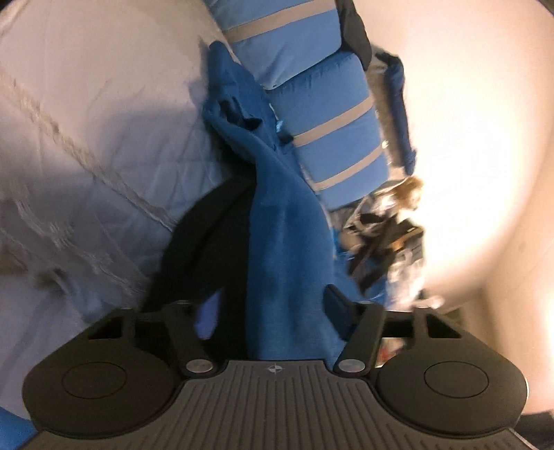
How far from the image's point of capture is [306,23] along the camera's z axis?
0.495m

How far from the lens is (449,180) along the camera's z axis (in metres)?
1.391

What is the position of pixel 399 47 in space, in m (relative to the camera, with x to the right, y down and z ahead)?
(0.532, -0.779, 0.789)

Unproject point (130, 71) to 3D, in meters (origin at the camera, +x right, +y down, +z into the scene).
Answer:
(-0.138, -0.152, 0.182)

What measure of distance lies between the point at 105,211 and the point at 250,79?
18.55 inches

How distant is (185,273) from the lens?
0.189m

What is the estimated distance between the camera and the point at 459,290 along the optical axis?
119.59 inches

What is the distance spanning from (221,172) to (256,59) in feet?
1.425

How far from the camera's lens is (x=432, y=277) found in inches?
98.75

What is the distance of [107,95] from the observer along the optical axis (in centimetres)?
15.7

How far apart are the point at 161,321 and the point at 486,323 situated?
4818 millimetres

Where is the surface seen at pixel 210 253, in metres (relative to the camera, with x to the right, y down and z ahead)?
(-0.049, 0.018, 0.195)

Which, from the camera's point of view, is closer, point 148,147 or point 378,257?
point 148,147

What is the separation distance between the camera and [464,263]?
7.696ft

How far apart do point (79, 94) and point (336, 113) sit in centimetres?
73.1

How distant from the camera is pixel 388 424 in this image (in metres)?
0.039

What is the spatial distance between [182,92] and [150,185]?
0.149 metres

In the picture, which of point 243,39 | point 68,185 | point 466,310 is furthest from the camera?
point 466,310

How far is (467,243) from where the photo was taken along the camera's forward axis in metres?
2.009

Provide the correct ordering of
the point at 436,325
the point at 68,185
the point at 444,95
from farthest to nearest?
1. the point at 444,95
2. the point at 68,185
3. the point at 436,325

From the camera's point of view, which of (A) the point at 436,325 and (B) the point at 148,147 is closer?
(A) the point at 436,325

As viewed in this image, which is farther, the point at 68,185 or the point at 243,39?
the point at 243,39

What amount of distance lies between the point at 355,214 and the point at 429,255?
5.279 feet
